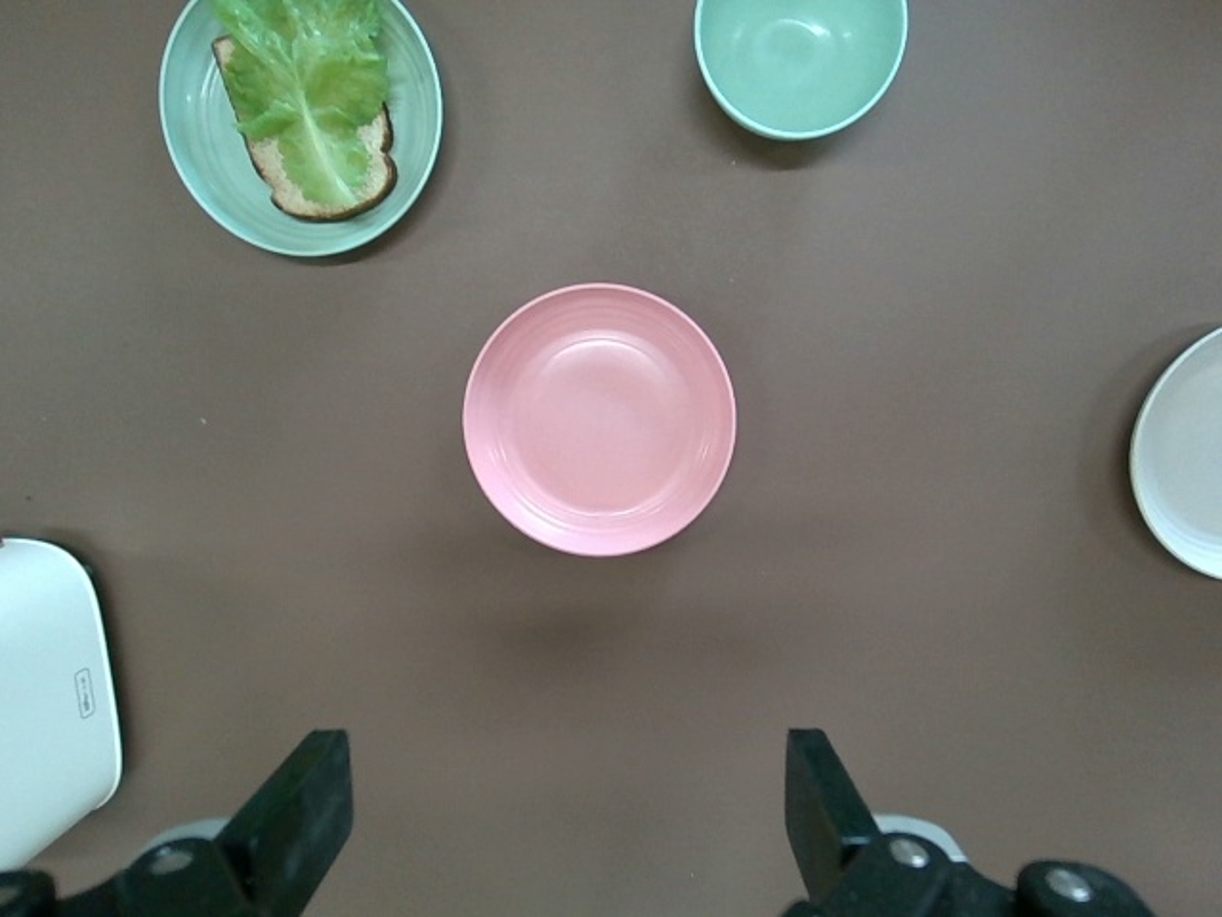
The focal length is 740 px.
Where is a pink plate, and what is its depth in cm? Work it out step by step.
Position in the image: (600, 396)
Endpoints: (464, 420), (734, 420)
Apparent span = 734 − 464 = 270 px
Actual span ≈ 19.7 cm
Distance from the camera = focal length × actual span / apparent span = 740 × 19.7 / 270 = 54.0 cm
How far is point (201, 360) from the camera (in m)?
0.57
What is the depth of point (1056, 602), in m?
0.57
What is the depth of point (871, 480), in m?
0.56
